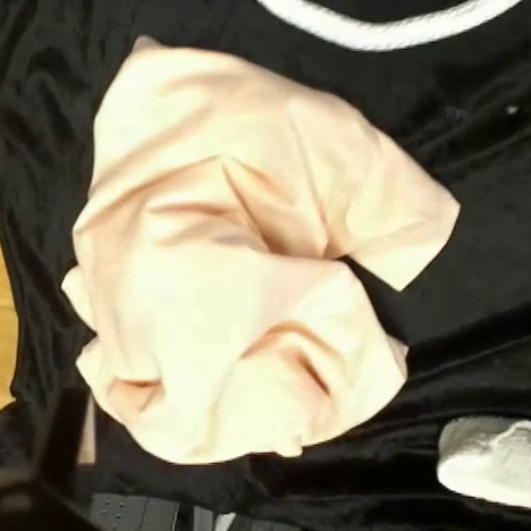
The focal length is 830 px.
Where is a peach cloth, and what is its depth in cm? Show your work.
Pixel: (241, 361)
Edge pixels: (182, 462), (302, 86)
Size in the image = √((302 − 182)² + (462 − 86)²) = 395 px
Physical size ≈ 23.0 cm
Depth = focal length × physical size / size in the image = 830 × 23.0 / 395 = 48.3 cm
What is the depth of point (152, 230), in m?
0.432
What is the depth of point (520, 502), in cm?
53.0
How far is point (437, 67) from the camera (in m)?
0.444
